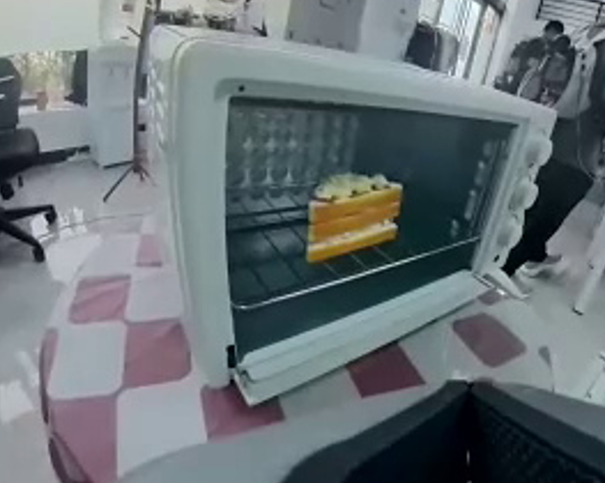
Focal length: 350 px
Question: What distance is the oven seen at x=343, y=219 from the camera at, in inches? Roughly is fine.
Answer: 13 inches

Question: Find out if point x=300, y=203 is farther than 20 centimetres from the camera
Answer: yes

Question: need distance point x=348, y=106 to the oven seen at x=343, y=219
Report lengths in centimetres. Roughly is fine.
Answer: 11 centimetres

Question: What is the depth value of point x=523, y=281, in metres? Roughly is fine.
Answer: 1.66 metres

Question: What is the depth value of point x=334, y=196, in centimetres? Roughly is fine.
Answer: 32 centimetres

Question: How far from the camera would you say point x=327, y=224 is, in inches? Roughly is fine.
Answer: 13 inches

